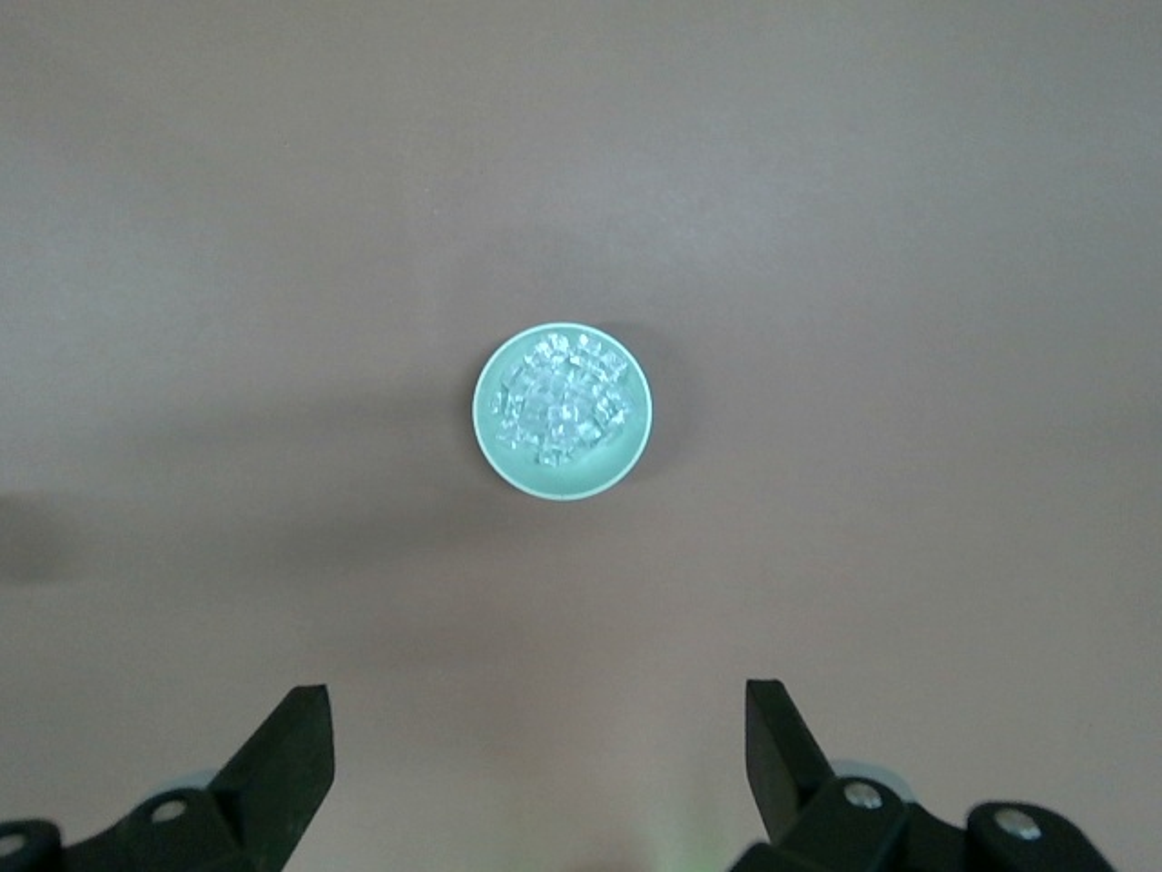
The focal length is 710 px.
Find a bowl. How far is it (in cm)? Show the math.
Position in the image: (565, 411)
Opposite edges: (472, 412), (652, 412)
Size in pixels = 652 − 472 = 180 px
True size ≈ 13.7 cm
Depth = focal length × true size ÷ size in pixels = 710 × 13.7 ÷ 180 = 54.0 cm
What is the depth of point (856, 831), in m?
0.10
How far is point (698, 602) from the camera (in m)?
0.61
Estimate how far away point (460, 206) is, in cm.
54.7
